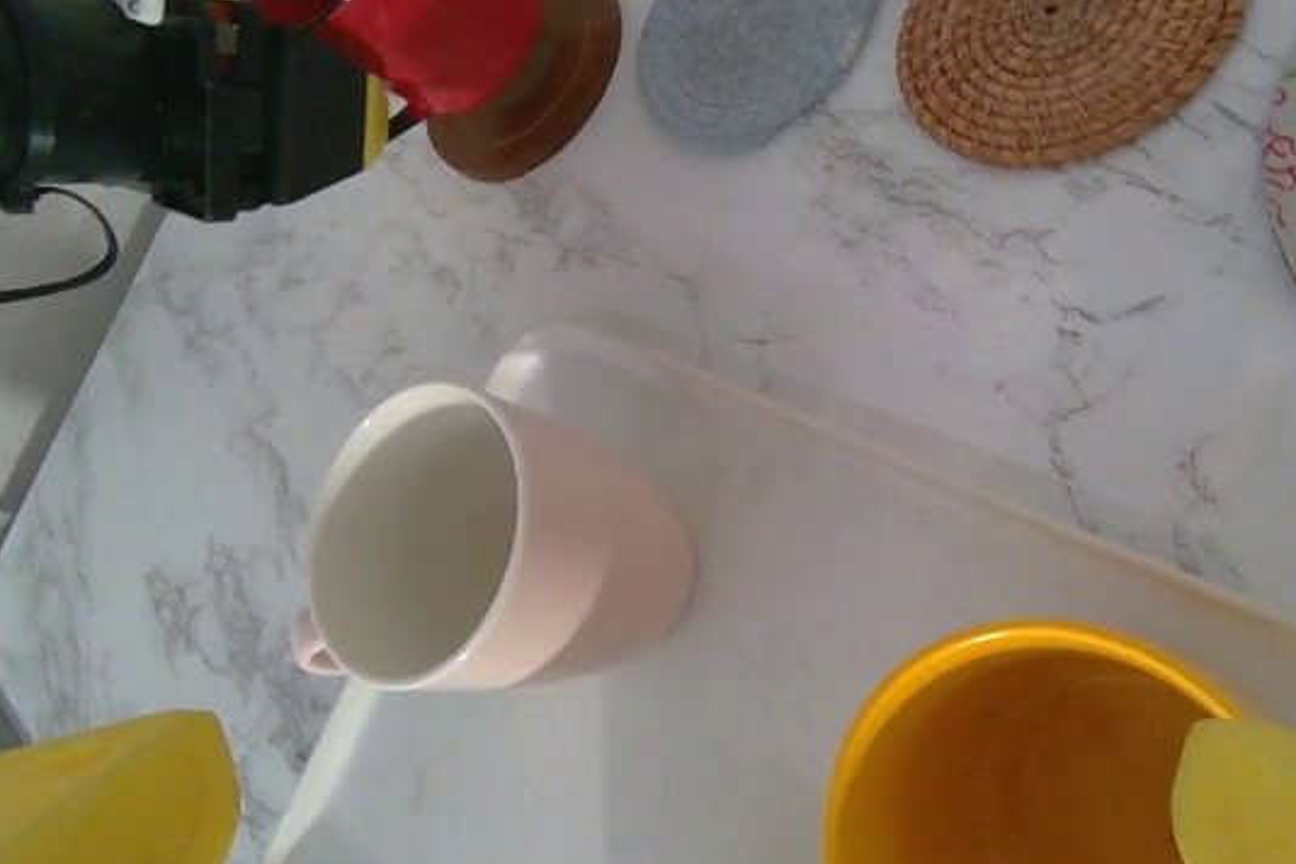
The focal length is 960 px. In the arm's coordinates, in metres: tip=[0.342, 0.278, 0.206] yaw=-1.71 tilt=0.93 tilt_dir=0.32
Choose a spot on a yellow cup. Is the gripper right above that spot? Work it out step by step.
Yellow cup: pixel (998, 838)
Where the gripper would land: (1075, 767)
Error right in the picture ≈ -0.019 m
Error up in the picture ≈ -0.017 m
Picture right, in the arm's axes = (cos(yaw), sin(yaw)) = (cos(-1.71), sin(-1.71)) = (-0.139, -0.990)
Picture up, in the arm's axes = (-sin(yaw), cos(yaw)) = (0.990, -0.139)
Move = error right · picture right + error up · picture up = -0.019 · (-0.139, -0.990) + (-0.017) · (0.990, -0.139) = (-0.014, 0.021) m
Goal = tip + move = (0.342, 0.278) + (-0.014, 0.021) = (0.328, 0.299) m
Length of the move = √((-0.014)² + 0.021²) = 0.025 m
Lined up (within 0.02 m)? 0.025 ≥ 0.02, so no
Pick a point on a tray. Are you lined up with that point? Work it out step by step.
Tray: pixel (610, 823)
Where the gripper would land: (1075, 767)
Error right in the picture ≈ -0.149 m
Error up in the picture ≈ -0.018 m
Picture right, in the arm's axes = (cos(yaw), sin(yaw)) = (cos(-1.71), sin(-1.71)) = (-0.139, -0.990)
Picture up, in the arm's axes = (-sin(yaw), cos(yaw)) = (0.990, -0.139)
Move = error right · picture right + error up · picture up = -0.149 · (-0.139, -0.990) + (-0.018) · (0.990, -0.139) = (0.003, 0.150) m
Goal = tip + move = (0.342, 0.278) + (0.003, 0.150) = (0.345, 0.428) m
Length of the move = √(0.003² + 0.150²) = 0.150 m
Lined up (within 0.02 m)? 0.150 ≥ 0.02, so no
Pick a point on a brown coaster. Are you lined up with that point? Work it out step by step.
Brown coaster: pixel (1073, 13)
Where the gripper would land: (1075, 767)
Error right in the picture ≈ 0.029 m
Error up in the picture ≈ 0.222 m
Picture right, in the arm's axes = (cos(yaw), sin(yaw)) = (cos(-1.71), sin(-1.71)) = (-0.139, -0.990)
Picture up, in the arm's axes = (-sin(yaw), cos(yaw)) = (0.990, -0.139)
Move = error right · picture right + error up · picture up = 0.029 · (-0.139, -0.990) + 0.222 · (0.990, -0.139) = (0.216, -0.060) m
Goal = tip + move = (0.342, 0.278) + (0.216, -0.060) = (0.558, 0.218) m
Length of the move = √(0.216² + (-0.060)²) = 0.224 m
Lined up (within 0.02 m)? 0.224 ≥ 0.02, so no
